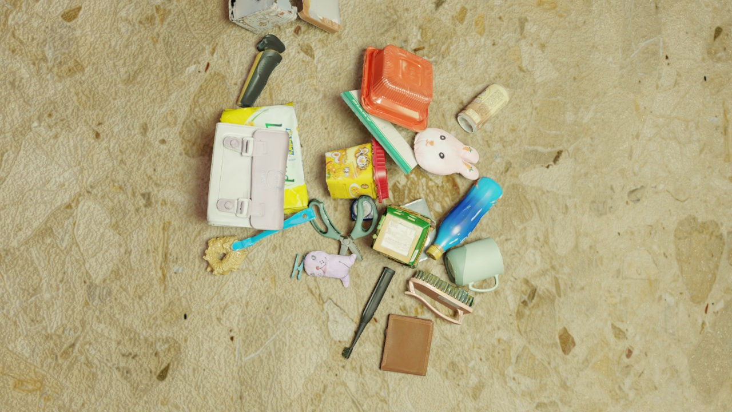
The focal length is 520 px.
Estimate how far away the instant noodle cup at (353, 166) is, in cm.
110.3
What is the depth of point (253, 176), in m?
0.973
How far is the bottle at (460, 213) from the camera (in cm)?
113.9
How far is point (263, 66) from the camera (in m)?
1.102
